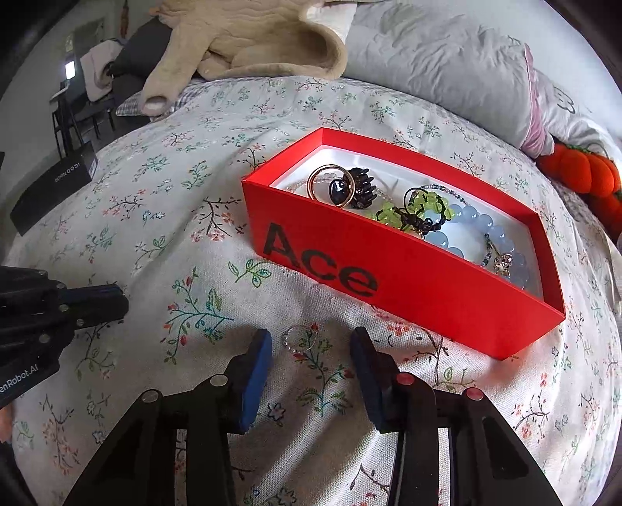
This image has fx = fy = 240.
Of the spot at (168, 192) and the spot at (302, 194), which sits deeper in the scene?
That would be the spot at (168, 192).

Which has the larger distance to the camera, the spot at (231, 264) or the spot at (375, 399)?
The spot at (231, 264) is further.

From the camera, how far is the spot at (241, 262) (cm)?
I'd say 14.7 cm.

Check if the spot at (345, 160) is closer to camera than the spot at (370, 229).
No

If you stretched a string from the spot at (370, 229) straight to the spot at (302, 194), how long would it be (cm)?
About 5.7 cm.

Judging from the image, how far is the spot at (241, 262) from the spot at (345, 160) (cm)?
~10.3 cm

